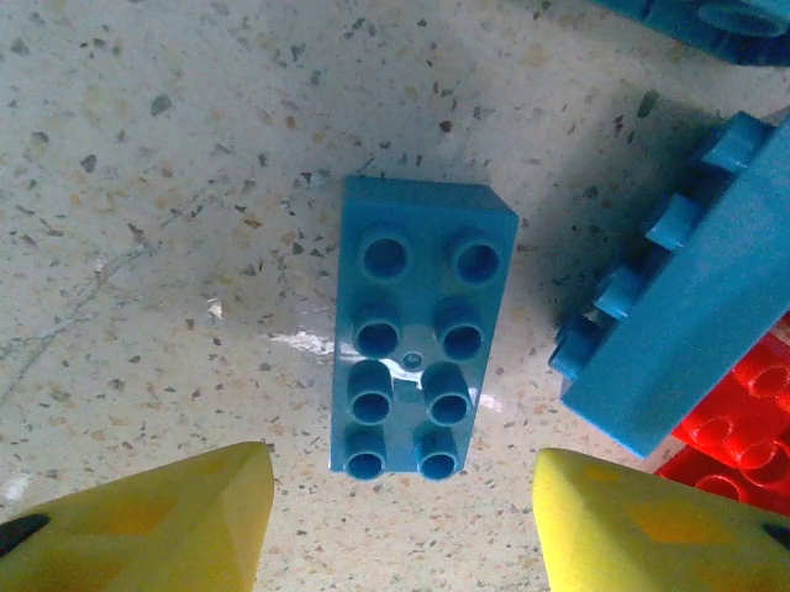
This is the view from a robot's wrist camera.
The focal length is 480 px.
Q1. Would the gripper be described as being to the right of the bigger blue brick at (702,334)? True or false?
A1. False

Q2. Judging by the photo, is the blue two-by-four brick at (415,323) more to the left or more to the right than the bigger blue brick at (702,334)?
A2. Left

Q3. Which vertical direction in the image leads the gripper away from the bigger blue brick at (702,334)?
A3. Down

